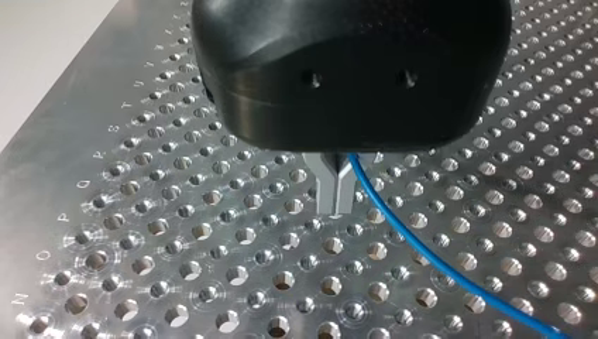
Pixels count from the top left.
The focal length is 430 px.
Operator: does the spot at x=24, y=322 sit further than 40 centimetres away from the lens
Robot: no
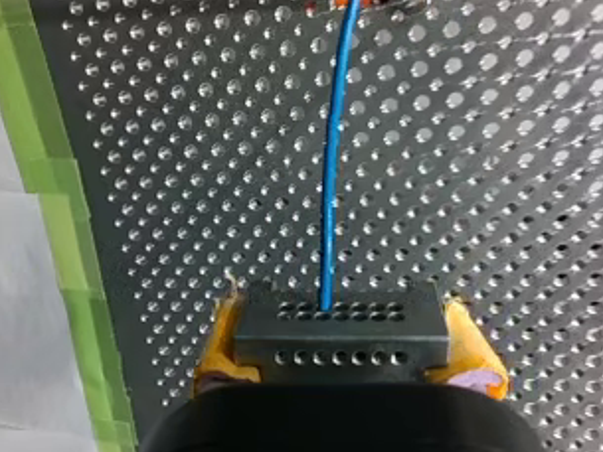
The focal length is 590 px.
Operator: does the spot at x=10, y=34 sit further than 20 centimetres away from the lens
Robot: yes
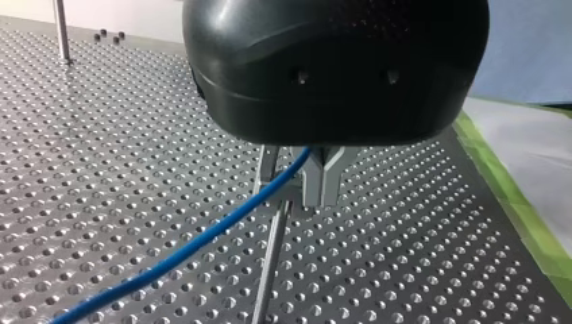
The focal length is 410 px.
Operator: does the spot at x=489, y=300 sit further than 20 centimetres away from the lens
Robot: yes
